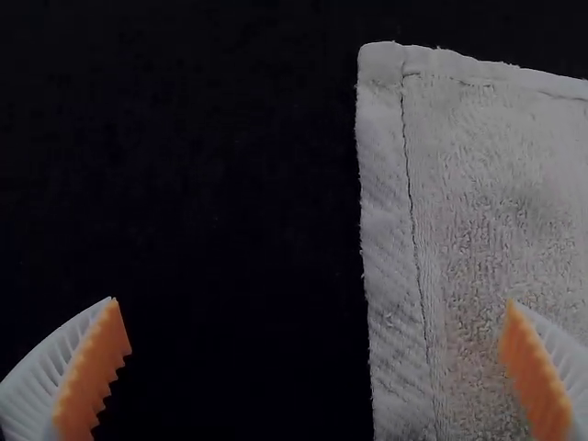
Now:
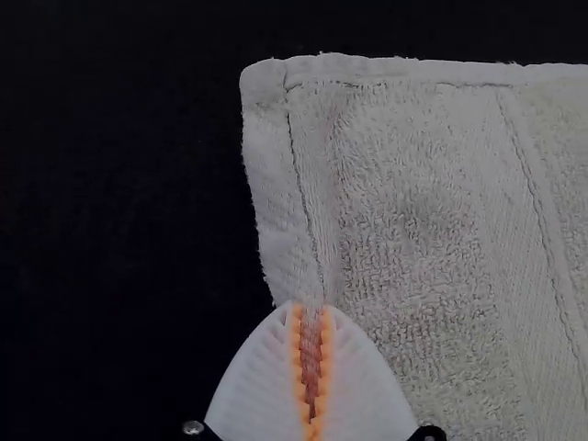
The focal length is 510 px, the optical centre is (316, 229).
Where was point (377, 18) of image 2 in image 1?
[472, 13]
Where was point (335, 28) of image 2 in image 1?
[434, 16]
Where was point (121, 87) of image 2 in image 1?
[220, 38]
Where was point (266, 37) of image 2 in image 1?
[369, 13]
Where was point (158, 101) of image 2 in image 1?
[259, 57]
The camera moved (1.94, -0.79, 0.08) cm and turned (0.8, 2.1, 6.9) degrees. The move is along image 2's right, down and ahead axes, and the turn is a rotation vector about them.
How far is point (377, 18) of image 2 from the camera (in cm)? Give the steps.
In image 1: (472, 13)
Lens distortion: too large to triangulate
Depth ≈ 16.1 cm
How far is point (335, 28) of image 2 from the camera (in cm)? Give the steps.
In image 1: (434, 16)
Lens distortion: too large to triangulate
Depth ≈ 15.7 cm
